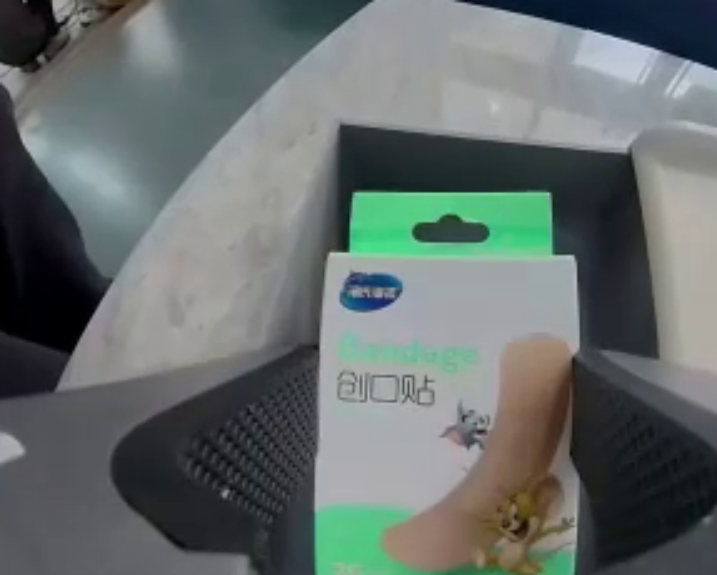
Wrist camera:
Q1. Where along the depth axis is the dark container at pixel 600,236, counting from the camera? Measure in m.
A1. It's about 0.148 metres away.

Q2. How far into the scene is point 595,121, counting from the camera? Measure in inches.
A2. Maybe 7.4 inches.

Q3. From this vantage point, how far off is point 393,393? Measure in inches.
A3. The depth is 4.1 inches.

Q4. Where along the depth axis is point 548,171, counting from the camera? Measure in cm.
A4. About 13.4 centimetres from the camera.

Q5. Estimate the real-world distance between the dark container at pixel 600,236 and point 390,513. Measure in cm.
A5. Looks like 13.7 centimetres.

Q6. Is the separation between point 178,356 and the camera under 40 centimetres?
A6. Yes.

